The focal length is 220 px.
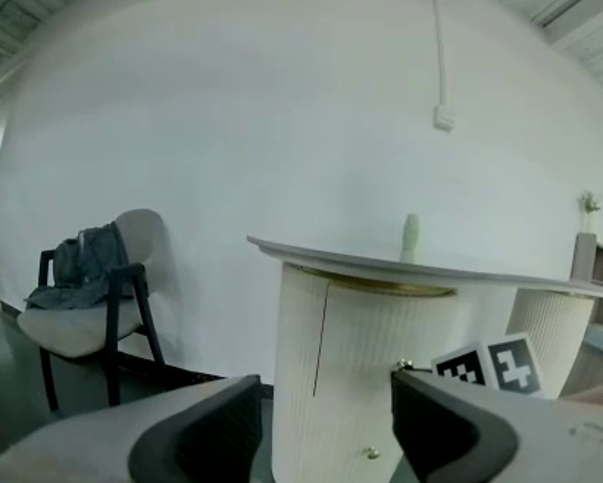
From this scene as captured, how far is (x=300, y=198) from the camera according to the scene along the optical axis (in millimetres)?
821

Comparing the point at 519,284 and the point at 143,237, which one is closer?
the point at 519,284

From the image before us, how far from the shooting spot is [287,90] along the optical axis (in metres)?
0.80

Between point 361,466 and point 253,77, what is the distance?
4.210ft

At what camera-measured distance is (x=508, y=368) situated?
127 mm

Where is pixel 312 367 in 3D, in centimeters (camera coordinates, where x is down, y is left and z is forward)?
(21.8, -1.7, 34.8)

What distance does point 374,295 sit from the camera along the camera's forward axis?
11.71 inches

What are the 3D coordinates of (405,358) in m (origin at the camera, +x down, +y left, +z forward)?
(0.185, -0.164, 0.300)

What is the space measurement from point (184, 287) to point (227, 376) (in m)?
0.44

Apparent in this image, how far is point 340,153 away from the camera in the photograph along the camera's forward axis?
0.81 m

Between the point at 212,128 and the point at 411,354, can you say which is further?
the point at 212,128

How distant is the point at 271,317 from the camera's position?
33.31 inches

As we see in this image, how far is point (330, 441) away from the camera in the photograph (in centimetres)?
33.5

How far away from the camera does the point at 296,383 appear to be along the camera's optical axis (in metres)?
0.37

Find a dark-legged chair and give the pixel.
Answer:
(87, 308)

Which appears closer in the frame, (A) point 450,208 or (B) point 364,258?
(B) point 364,258

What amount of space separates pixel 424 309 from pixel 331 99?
0.83 metres

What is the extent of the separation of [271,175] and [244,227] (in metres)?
0.22
